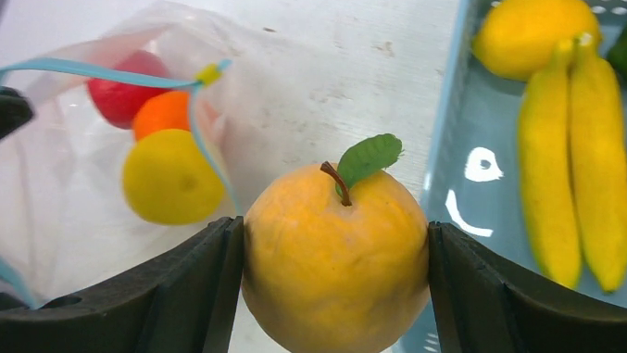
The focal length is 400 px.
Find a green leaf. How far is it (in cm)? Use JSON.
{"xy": [374, 153], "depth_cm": 14.5}
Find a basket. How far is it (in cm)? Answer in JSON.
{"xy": [472, 146], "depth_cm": 33.6}
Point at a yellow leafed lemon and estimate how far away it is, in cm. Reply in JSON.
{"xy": [544, 16], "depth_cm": 27.8}
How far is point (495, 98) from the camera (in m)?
0.336
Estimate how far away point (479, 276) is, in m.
0.095
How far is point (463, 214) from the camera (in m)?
0.330
